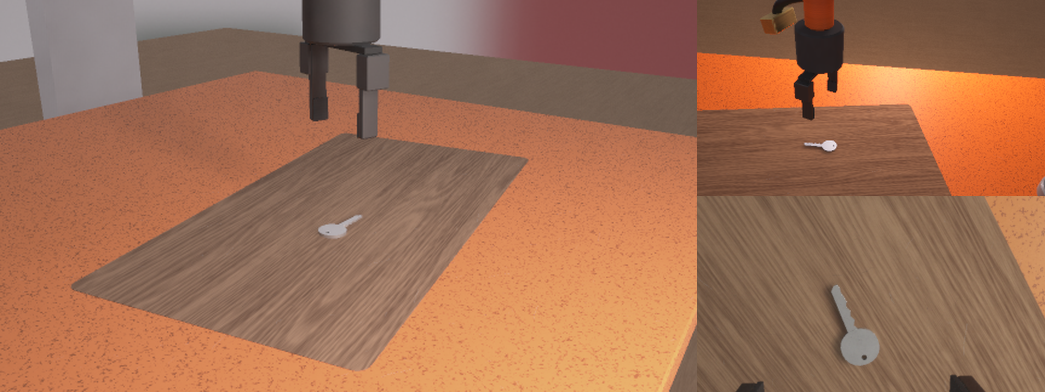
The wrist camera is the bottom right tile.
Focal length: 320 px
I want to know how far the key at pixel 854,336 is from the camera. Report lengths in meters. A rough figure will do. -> 0.23 meters.
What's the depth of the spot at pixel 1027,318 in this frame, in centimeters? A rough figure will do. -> 24 centimeters.
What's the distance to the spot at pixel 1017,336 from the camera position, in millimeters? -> 239 millimeters.
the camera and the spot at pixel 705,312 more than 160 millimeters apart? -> Yes.
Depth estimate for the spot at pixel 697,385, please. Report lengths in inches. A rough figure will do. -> 9 inches.
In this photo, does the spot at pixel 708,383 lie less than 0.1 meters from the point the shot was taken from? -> No.
